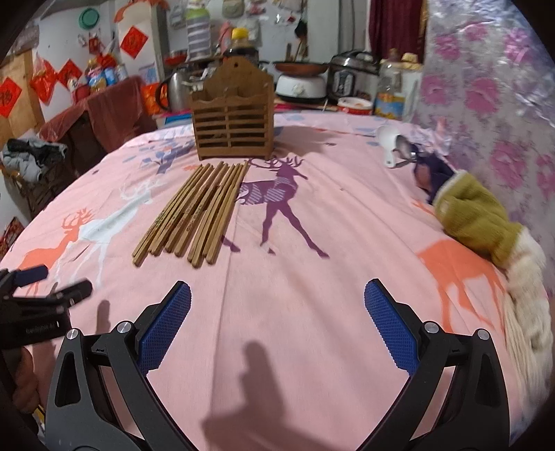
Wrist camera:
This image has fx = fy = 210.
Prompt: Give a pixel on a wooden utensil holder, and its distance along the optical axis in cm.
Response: x=232, y=125, 34.7 cm

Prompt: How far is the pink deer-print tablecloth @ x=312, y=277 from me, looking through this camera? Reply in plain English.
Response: Looks like 17.8 cm.

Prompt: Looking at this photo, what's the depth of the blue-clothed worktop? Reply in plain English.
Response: I don't see the blue-clothed worktop anywhere in the frame.

